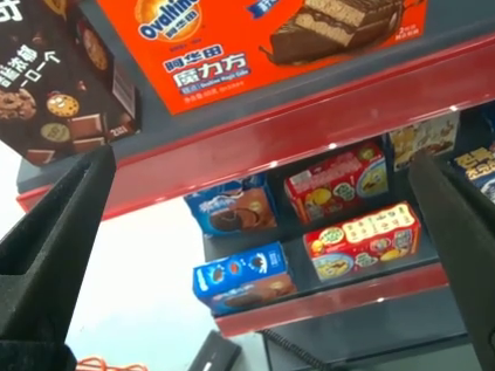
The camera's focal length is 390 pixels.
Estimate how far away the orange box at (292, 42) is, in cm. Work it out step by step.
True span ≈ 15.1 cm
Edge pixels: (124, 42), (397, 42)
Span in pixels = 397 - 124 = 273 px
Distance from the camera = focal length × true span / span in pixels = 390 × 15.1 / 273 = 21.6 cm
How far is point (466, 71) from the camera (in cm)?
20.9
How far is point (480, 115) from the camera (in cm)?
53.6
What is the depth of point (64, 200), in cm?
10.0
